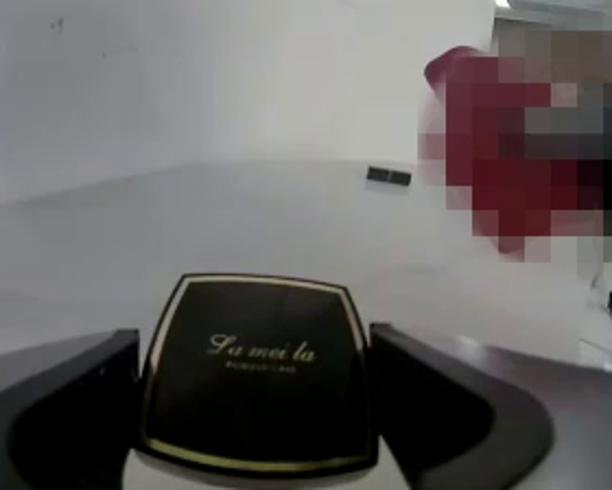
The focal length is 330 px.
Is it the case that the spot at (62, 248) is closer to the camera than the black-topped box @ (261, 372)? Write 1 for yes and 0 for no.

0

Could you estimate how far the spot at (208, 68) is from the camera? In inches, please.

16.9 in

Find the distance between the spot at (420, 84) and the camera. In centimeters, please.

105.7 cm

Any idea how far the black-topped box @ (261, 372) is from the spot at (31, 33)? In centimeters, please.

40.1 cm

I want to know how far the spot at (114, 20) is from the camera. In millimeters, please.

293 mm

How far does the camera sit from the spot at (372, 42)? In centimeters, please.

73.1 cm

